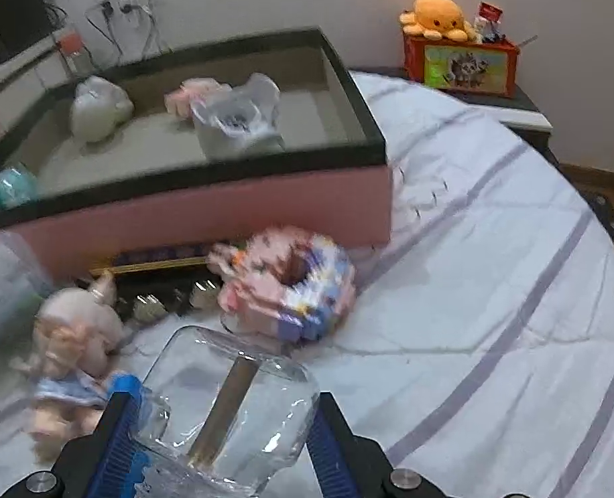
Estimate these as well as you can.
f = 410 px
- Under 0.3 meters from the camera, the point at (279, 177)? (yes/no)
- yes
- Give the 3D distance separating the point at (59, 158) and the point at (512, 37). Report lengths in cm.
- approx. 137.7 centimeters
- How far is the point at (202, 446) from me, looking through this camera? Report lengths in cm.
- approx. 9.1 centimeters
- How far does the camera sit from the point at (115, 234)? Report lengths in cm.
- approx. 19.6 centimeters
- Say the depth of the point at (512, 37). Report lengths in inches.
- approx. 44.3 inches
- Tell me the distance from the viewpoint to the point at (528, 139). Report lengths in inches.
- approx. 39.1 inches
